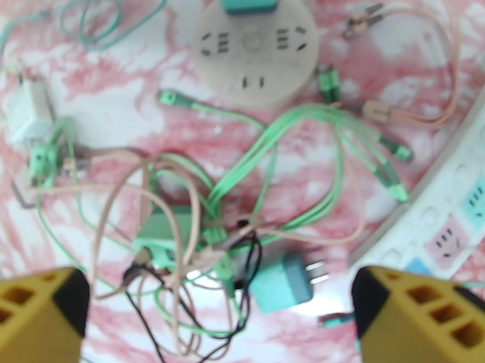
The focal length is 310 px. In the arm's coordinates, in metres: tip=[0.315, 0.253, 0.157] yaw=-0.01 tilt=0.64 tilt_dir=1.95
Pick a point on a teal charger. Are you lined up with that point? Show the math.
Teal charger: at (282, 288)
Spot straight below the gripper: (277, 224)
Gap right in the image: about 0.007 m
Gap up in the image: about -0.048 m
Image right, in the arm's axes = (cos(yaw), sin(yaw)) = (cos(-0.01), sin(-0.01)) = (1.000, -0.010)
Image up, in the arm's axes = (-sin(yaw), cos(yaw)) = (0.010, 1.000)
Move = gap right * image right + gap up * image up = 0.007 * (1.000, -0.010) + (-0.048) * (0.010, 1.000) = (0.007, -0.048) m
Target = tip + move = (0.315, 0.253) + (0.007, -0.048) = (0.322, 0.205) m
Distance to move = sqrt(0.007^2 + (-0.048)^2) = 0.049 m
Lined up (within 0.02 m)? 0.049 >= 0.02, so no
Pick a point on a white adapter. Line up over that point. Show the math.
White adapter: at (32, 108)
Spot straight below the gripper: (277, 224)
Gap right in the image: about -0.248 m
Gap up in the image: about 0.108 m
Image right, in the arm's axes = (cos(yaw), sin(yaw)) = (cos(-0.01), sin(-0.01)) = (1.000, -0.010)
Image up, in the arm's axes = (-sin(yaw), cos(yaw)) = (0.010, 1.000)
Move = gap right * image right + gap up * image up = -0.248 * (1.000, -0.010) + 0.108 * (0.010, 1.000) = (-0.247, 0.110) m
Target = tip + move = (0.315, 0.253) + (-0.247, 0.110) = (0.068, 0.363) m
Distance to move = sqrt((-0.247)^2 + 0.110^2) = 0.270 m
Lined up to begin with (within 0.02 m)? 0.270 >= 0.02, so no
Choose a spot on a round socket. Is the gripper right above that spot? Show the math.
Round socket: at (262, 71)
Spot straight below the gripper: (277, 224)
Gap right in the image: about -0.005 m
Gap up in the image: about 0.115 m
Image right, in the arm's axes = (cos(yaw), sin(yaw)) = (cos(-0.01), sin(-0.01)) = (1.000, -0.010)
Image up, in the arm's axes = (-sin(yaw), cos(yaw)) = (0.010, 1.000)
Move = gap right * image right + gap up * image up = -0.005 * (1.000, -0.010) + 0.115 * (0.010, 1.000) = (-0.004, 0.115) m
Target = tip + move = (0.315, 0.253) + (-0.004, 0.115) = (0.311, 0.368) m
Distance to move = sqrt((-0.004)^2 + 0.115^2) = 0.115 m
Lined up (within 0.02 m)? 0.115 >= 0.02, so no
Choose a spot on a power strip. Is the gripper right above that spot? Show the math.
Power strip: at (478, 191)
Spot straight below the gripper: (277, 224)
Gap right in the image: about 0.168 m
Gap up in the image: about 0.019 m
Image right, in the arm's axes = (cos(yaw), sin(yaw)) = (cos(-0.01), sin(-0.01)) = (1.000, -0.010)
Image up, in the arm's axes = (-sin(yaw), cos(yaw)) = (0.010, 1.000)
Move = gap right * image right + gap up * image up = 0.168 * (1.000, -0.010) + 0.019 * (0.010, 1.000) = (0.168, 0.017) m
Target = tip + move = (0.315, 0.253) + (0.168, 0.017) = (0.483, 0.270) m
Distance to move = sqrt(0.168^2 + 0.017^2) = 0.169 m
Lined up (within 0.02 m)? 0.169 >= 0.02, so no
